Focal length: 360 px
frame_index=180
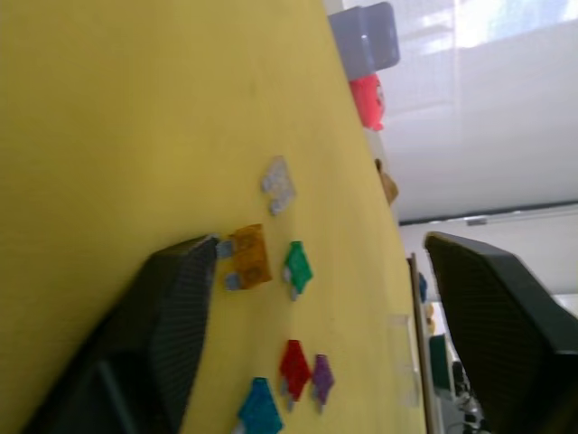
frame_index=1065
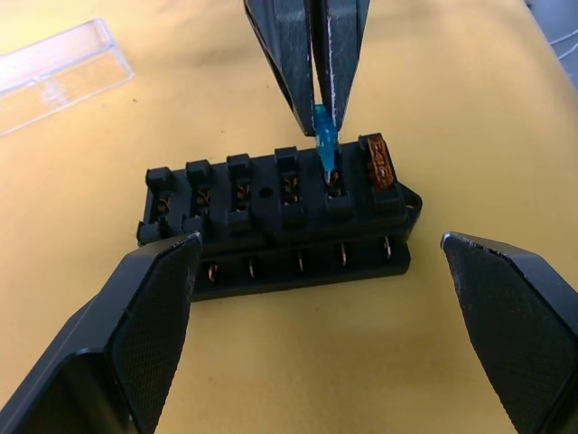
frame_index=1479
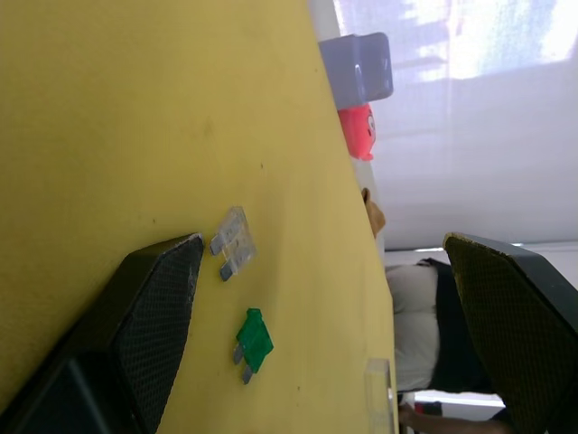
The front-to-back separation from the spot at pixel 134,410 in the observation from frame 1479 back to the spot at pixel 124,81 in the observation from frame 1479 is 0.9 in.
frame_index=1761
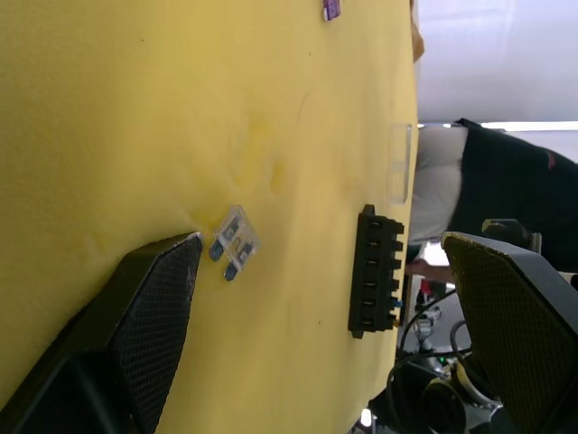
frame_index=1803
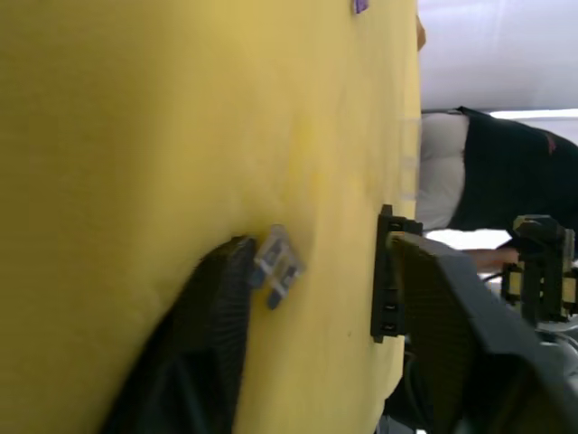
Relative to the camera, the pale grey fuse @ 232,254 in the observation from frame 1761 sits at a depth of 4.5 in.
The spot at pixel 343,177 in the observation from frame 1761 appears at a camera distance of 9.3 in.
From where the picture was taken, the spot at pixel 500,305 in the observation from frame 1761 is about 2.9 in away.
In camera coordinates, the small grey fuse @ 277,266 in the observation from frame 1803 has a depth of 4.1 in.
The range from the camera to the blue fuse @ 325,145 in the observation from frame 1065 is 4.1 in.
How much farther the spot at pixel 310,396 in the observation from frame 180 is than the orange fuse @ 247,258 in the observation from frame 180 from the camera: 1.8 in.
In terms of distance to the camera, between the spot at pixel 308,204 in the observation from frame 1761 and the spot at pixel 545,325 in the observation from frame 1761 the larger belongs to the spot at pixel 308,204 in the observation from frame 1761.
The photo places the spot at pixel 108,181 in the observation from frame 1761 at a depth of 2.9 in.
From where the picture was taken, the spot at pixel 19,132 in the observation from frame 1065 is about 8.0 in away.
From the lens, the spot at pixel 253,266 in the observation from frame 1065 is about 4.8 in away.
